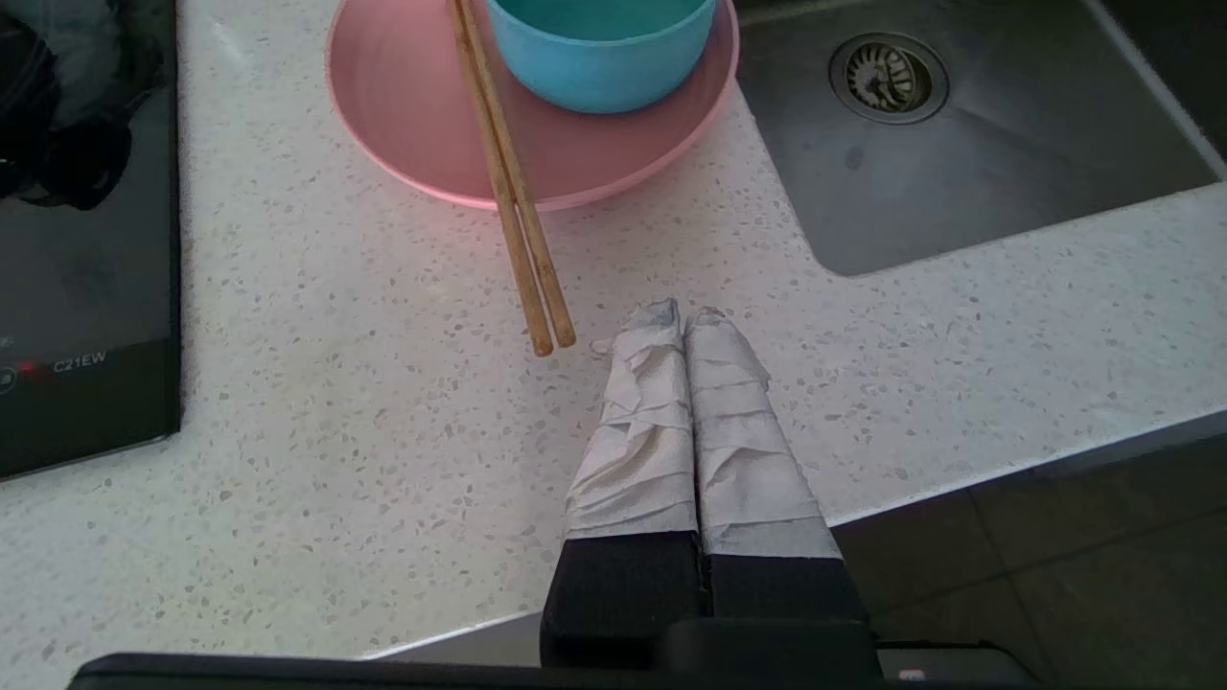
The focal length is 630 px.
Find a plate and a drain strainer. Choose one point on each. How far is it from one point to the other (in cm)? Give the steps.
Plate: at (590, 154), depth ≈ 30.5 cm
Drain strainer: at (888, 73), depth ≈ 33.1 cm
Difference in the image plane ≈ 16.7 cm
Depth difference = 33.1 - 30.5 = 2.6 cm
Straight-line distance = √(difference in the image plane² + depth difference²) = √(16.7² + 2.6²) = 16.9 cm
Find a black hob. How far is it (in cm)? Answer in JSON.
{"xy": [87, 49], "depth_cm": 34.7}
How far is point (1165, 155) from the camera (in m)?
0.303
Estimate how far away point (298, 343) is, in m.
0.282
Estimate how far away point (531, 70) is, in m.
0.284
